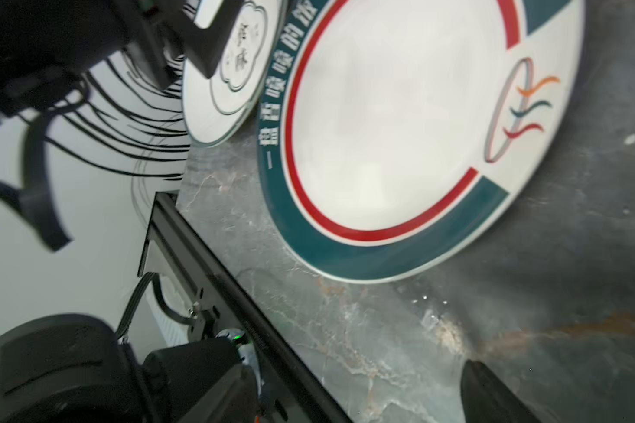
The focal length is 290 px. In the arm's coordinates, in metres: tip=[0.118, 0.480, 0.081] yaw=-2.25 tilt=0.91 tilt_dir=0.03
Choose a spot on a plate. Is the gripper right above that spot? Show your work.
Plate: at (423, 65)
Going straight down, the gripper lands at: (443, 342)
Offset right in the picture ≈ 0.000 m
Offset up in the picture ≈ 0.134 m
Picture right, in the arm's axes = (cos(yaw), sin(yaw)) = (cos(-2.25), sin(-2.25)) = (-0.628, -0.778)
Picture up, in the arm's axes = (-sin(yaw), cos(yaw)) = (0.778, -0.628)
Move = offset right × picture right + offset up × picture up = 0.000 × (-0.628, -0.778) + 0.134 × (0.778, -0.628) = (0.104, -0.084) m
Goal = tip + move = (0.118, 0.480) + (0.104, -0.084) = (0.222, 0.396) m
Distance to move = √(0.104² + (-0.084)²) = 0.134 m
Lined up (within 0.02 m)? 0.134 ≥ 0.02, so no
